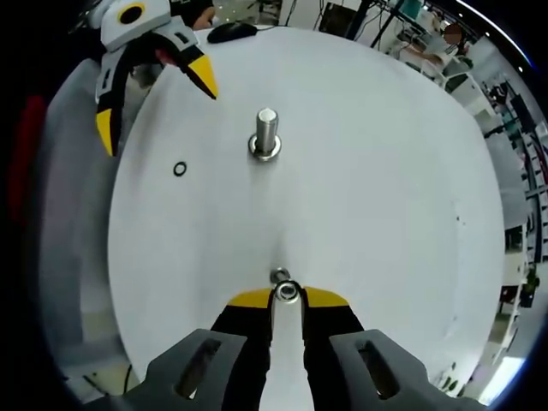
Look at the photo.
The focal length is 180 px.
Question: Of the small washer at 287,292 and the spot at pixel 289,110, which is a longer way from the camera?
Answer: The farther one is the spot at pixel 289,110.

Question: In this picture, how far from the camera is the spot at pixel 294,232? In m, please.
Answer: Approximately 0.192 metres.

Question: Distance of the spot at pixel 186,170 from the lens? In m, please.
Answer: The depth is 0.191 metres.

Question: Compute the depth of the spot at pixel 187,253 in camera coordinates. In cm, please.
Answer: Maybe 17.4 centimetres.

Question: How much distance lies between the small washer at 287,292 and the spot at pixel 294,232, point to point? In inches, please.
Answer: Roughly 3.0 inches in a straight line.

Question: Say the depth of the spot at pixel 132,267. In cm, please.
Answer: Looks like 16.1 centimetres.

